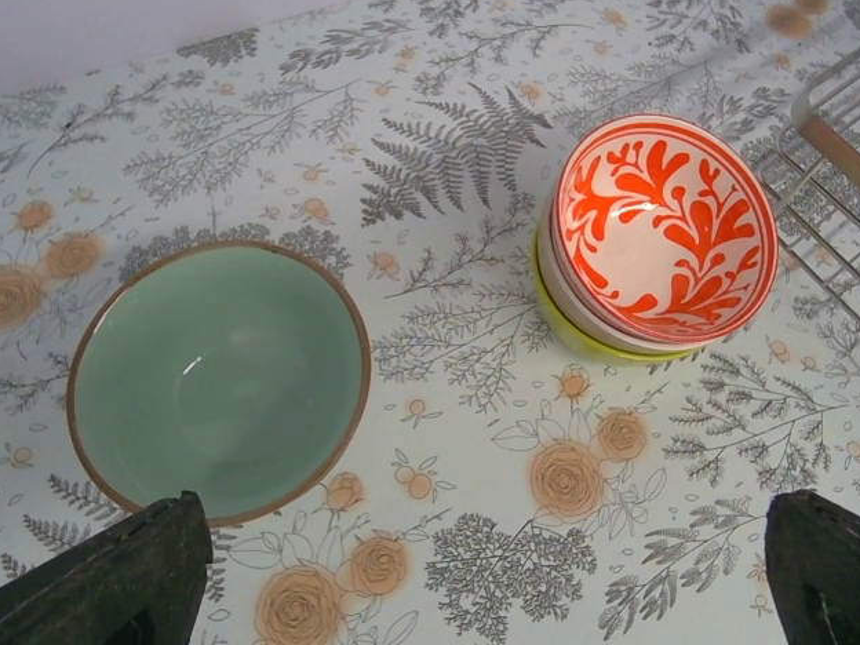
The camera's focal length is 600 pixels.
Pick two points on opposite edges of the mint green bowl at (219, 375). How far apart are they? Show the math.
True span ~ 12.0 cm
Edges: (76, 354), (363, 408)
Span in the image = sqrt((363 - 76)**2 + (408 - 354)**2) = 292 px
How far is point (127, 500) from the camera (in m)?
0.22
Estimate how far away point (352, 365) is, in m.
0.25
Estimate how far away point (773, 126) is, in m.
0.45
